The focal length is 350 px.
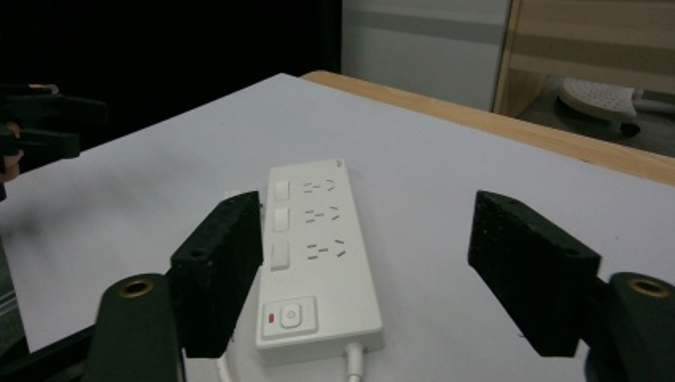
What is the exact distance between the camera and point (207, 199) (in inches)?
15.47

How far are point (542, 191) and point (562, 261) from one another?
0.323 meters

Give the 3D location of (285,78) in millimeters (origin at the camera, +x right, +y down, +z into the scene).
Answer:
(-99, -224, 682)

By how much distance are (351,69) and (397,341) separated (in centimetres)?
176.4

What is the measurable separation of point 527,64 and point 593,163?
1.095 meters

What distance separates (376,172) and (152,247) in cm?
24.9

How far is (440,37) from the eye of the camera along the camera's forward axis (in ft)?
4.738

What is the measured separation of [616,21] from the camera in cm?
106.4

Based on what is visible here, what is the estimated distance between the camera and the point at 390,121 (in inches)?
19.50

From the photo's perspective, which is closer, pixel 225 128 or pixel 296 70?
pixel 225 128

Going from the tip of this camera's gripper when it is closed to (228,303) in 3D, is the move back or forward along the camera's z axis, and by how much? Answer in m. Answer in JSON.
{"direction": "back", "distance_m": 0.034}

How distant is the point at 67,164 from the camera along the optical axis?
1.605ft

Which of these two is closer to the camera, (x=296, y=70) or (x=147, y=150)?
(x=147, y=150)

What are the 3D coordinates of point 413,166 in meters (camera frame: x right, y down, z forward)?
(0.090, -0.030, 0.406)

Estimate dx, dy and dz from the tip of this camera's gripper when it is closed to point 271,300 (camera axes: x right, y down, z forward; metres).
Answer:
(-0.056, 0.070, 0.137)

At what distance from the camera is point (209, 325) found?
71 mm

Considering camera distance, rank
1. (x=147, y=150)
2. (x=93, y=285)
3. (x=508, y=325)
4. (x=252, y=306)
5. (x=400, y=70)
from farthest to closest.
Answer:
(x=400, y=70)
(x=147, y=150)
(x=93, y=285)
(x=252, y=306)
(x=508, y=325)

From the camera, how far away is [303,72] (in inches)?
57.73

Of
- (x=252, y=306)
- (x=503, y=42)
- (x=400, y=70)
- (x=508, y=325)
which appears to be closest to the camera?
(x=508, y=325)

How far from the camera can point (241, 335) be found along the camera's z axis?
25.5cm

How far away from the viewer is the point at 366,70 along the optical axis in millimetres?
1775

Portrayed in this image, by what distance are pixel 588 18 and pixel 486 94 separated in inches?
16.31

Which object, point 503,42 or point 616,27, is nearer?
point 616,27

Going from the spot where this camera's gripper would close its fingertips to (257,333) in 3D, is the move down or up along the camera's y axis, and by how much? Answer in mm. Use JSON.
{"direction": "down", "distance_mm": 87}

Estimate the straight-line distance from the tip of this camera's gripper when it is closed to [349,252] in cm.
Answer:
17.0

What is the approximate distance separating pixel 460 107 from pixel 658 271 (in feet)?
1.148

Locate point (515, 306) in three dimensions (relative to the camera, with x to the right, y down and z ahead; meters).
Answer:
(0.044, 0.028, 0.084)
